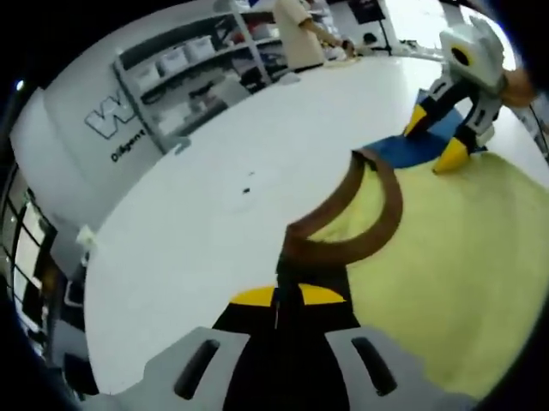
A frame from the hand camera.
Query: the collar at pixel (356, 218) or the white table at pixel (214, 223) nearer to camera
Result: The collar.
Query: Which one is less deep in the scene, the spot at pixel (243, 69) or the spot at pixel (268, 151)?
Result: The spot at pixel (268, 151).
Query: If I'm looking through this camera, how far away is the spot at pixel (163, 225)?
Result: About 262 millimeters.
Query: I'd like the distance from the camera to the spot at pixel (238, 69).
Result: About 2196 millimeters.
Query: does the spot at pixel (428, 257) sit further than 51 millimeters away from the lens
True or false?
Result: True.
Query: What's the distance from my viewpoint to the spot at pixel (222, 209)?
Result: About 231 millimeters.
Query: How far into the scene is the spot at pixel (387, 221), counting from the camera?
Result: About 135 millimeters.
